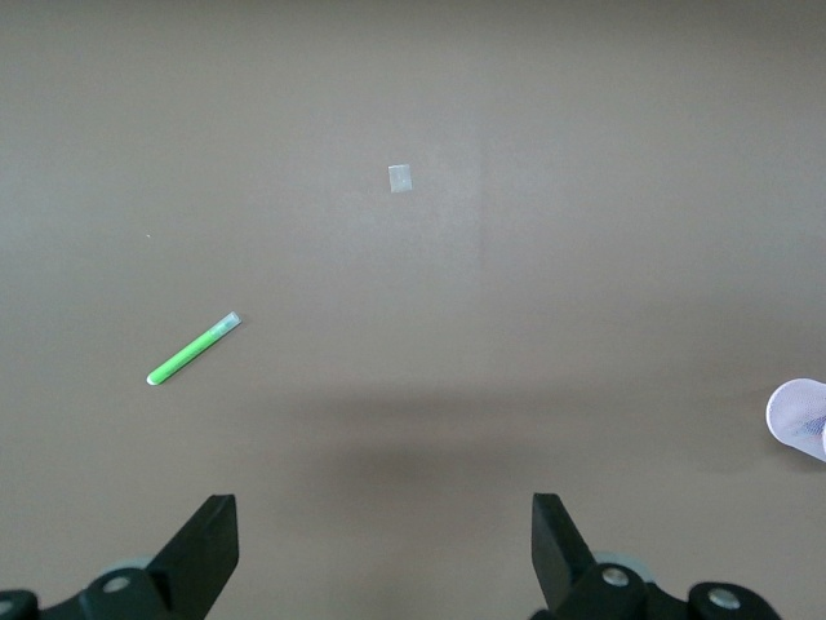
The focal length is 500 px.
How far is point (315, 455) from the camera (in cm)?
59.8
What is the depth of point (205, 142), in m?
0.57
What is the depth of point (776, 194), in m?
0.56
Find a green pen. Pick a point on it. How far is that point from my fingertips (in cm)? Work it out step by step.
Where the fingertips would meet: pixel (385, 504), depth: about 16.4 cm
Green pen: pixel (194, 349), depth: about 58.3 cm
Forward = object depth - fingertip depth = 58.3 - 16.4 = 41.9 cm
Right of the fingertips: about -25.0 cm
Down from the fingertips: about -2.3 cm
Straight-line distance = sqrt(forward^2 + right^2 + down^2) = sqrt(41.9^2 + (-25.0)^2 + (-2.3)^2) = 48.8 cm
